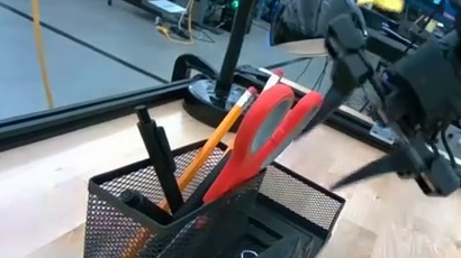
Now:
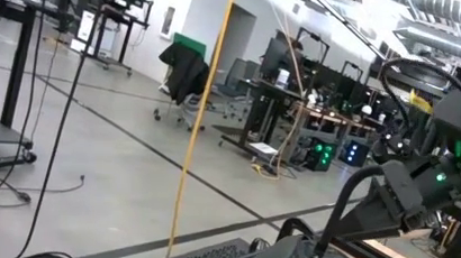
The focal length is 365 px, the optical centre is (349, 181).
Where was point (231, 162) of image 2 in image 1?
[128, 24]
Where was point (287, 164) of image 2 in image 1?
[200, 26]
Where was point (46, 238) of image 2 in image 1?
out of view
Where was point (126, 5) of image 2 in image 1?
out of view
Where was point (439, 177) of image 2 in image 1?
moved
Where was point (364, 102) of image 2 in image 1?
out of view
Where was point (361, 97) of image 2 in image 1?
out of view
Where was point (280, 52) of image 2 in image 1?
out of view
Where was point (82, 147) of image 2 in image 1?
out of view
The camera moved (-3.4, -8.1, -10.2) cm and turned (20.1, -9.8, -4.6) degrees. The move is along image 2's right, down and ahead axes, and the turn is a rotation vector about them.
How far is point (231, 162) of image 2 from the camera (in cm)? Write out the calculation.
Same point in image 1: (128, 24)
Lens distortion: small
Without the rotation = (128, 24) rotated by (-20.1, 9.8, 4.6) degrees = (226, 155)
Parallax in y = 155 − 162 = -7 px, too small to triangulate
Depth by eye ≈ 391.4 cm
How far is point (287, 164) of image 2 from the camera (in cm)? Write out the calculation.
Same point in image 1: (200, 26)
Lens distortion: small
Without the rotation = (200, 26) rotated by (-20.1, 9.8, 4.6) degrees = (284, 159)
Parallax in y = 159 − 164 = -5 px, too small to triangulate
Depth by eye ≈ 467.6 cm
